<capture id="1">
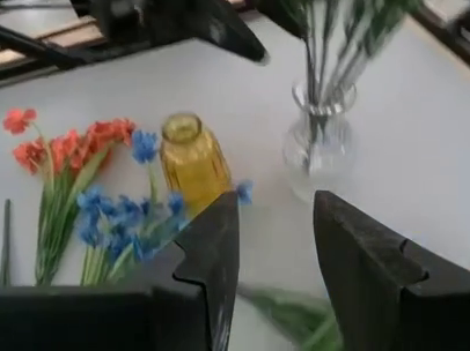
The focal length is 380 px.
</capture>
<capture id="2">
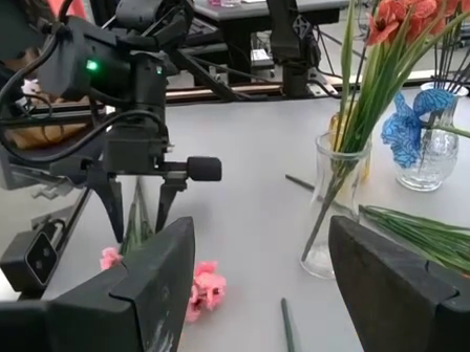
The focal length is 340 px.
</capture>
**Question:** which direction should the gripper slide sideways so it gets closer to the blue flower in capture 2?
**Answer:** right

